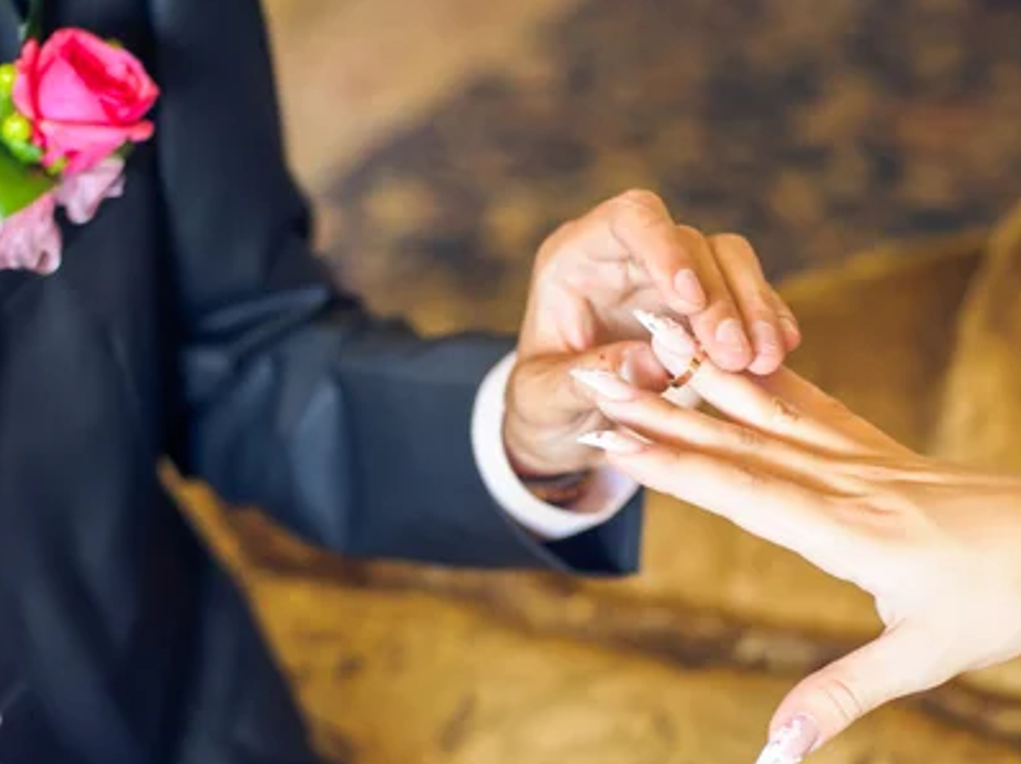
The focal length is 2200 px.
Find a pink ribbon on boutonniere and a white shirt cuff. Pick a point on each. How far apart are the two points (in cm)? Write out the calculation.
Pink ribbon on boutonniere: at (42, 221), depth ≈ 68.7 cm
White shirt cuff: at (516, 490), depth ≈ 75.7 cm
Gap in the image plane ≈ 17.0 cm
Depth gap = 75.7 - 68.7 = 7.0 cm
Straight-line distance = √(gap in the image plane² + depth gap²) = √(17.0² + 7.0²) = 18.4 cm
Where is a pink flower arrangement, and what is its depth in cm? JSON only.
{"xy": [50, 144], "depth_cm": 68.2}
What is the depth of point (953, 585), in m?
0.581
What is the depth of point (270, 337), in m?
0.792
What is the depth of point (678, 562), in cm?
96.7
